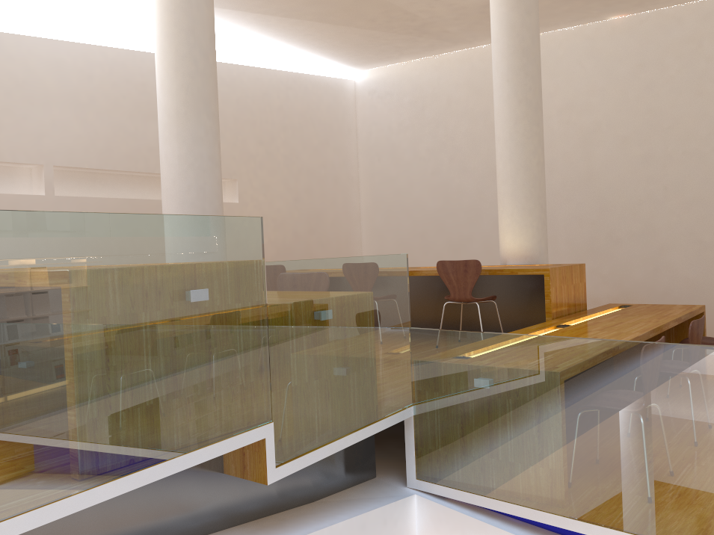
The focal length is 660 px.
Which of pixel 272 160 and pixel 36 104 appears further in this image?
pixel 272 160

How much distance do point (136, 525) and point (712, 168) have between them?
624 cm

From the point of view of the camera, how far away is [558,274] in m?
5.02

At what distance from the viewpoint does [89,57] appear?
234 inches

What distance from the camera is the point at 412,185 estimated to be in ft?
28.2

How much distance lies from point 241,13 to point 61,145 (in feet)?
7.29

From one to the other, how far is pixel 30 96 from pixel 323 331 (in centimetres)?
417

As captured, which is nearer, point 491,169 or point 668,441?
point 668,441

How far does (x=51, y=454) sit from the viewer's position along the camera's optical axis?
5.70 ft

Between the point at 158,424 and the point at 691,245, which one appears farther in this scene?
the point at 691,245

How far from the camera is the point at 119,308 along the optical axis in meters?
1.92

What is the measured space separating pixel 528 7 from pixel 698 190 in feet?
8.27

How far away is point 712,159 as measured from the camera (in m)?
6.47

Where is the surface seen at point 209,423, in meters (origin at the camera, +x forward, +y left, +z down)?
(2.21, 0.49, 0.52)

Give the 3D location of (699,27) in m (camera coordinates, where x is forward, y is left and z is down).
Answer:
(6.48, -3.34, -2.34)

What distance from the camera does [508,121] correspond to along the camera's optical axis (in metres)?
5.88

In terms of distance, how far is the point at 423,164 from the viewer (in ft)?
27.8

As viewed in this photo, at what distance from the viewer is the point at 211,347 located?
223cm

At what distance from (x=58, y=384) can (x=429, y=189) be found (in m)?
7.01

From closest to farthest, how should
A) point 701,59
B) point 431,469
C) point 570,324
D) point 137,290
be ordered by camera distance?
point 137,290 < point 431,469 < point 570,324 < point 701,59

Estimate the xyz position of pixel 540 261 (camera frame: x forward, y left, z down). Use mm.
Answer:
(5888, -1627, -56)

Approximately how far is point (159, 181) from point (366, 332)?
14.6 feet

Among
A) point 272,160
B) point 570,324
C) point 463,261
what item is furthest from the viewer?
point 272,160
